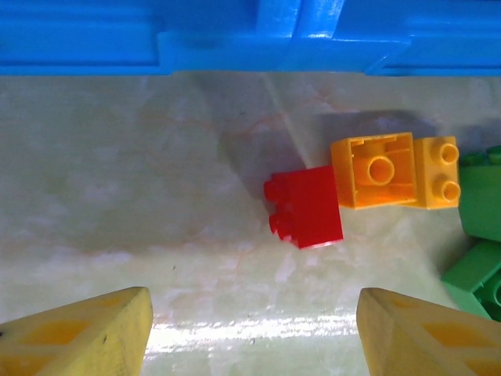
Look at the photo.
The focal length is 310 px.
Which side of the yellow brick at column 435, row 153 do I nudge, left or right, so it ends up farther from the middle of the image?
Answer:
left
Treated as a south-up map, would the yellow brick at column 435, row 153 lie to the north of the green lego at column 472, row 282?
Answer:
no
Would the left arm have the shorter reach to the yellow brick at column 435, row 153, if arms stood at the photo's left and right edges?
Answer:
no
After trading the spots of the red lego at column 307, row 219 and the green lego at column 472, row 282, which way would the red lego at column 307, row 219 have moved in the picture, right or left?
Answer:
right
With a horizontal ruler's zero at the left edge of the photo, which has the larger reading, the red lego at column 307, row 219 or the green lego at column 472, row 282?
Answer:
the green lego
